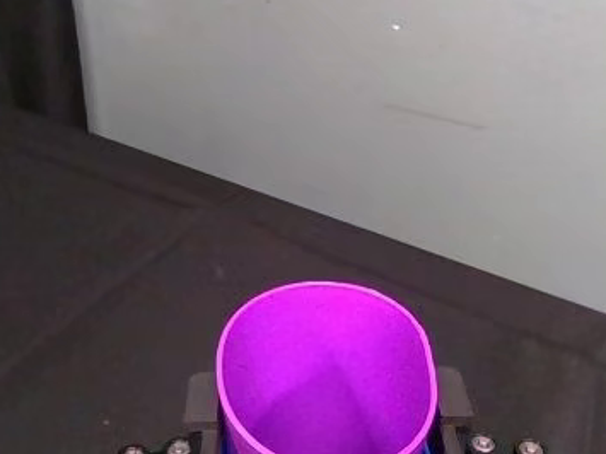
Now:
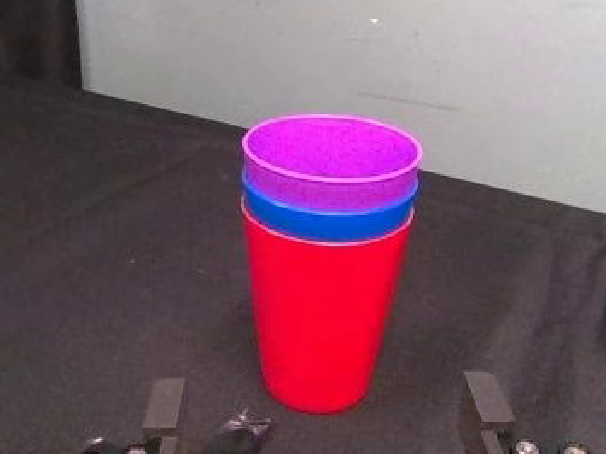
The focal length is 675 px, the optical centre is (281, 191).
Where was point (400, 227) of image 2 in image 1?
out of view
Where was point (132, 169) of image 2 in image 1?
[116, 260]
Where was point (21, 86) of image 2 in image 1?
[4, 121]
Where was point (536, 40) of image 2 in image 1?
[580, 61]
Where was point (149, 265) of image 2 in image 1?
[125, 428]
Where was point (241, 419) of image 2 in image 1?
out of view
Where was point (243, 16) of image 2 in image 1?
[251, 14]
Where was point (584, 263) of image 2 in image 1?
out of view
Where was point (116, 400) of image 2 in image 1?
out of view
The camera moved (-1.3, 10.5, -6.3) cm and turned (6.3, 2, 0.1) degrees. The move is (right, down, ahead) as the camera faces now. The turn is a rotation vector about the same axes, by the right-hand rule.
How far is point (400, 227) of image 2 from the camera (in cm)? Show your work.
Match in image 1: out of view, so can't triangulate
Depth ≈ 23.8 cm
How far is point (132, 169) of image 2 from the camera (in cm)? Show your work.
Match in image 1: (116, 260)
Lens distortion: small
Without the rotation = (116, 260) rotated by (-6.3, -2, -0.1) degrees = (88, 337)
Disparity in y = 337 − 169 = 168 px
Pixels from centre = 337 − 191 = 146 px
Depth = (focal length × move down − pixels from centre × move ahead) / disparity = (675 × 10.5 − 146 × (-6.3)) / 168 = (7087.5 − (-919.8)) / 168 = 8007.3 / 168 = 47.7 cm
